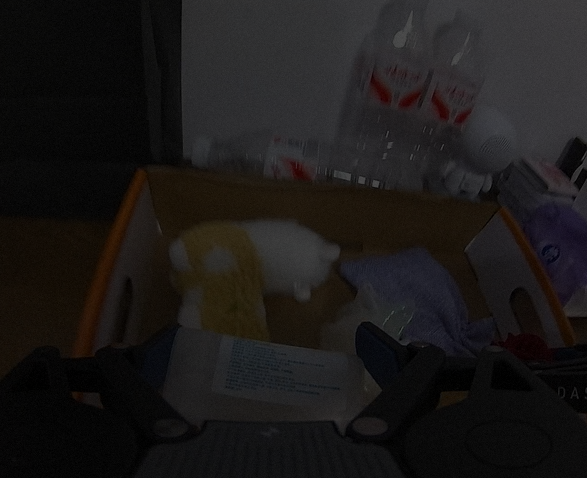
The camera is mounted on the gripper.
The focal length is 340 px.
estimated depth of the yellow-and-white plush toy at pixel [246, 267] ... 21 cm
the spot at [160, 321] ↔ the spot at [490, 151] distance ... 37 cm
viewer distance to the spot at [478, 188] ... 39 cm
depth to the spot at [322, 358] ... 13 cm
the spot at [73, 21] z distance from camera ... 16 cm
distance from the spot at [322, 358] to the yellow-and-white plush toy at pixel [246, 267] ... 10 cm
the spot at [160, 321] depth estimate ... 23 cm
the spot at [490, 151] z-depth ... 33 cm
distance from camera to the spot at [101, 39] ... 17 cm
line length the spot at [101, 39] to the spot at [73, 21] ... 3 cm
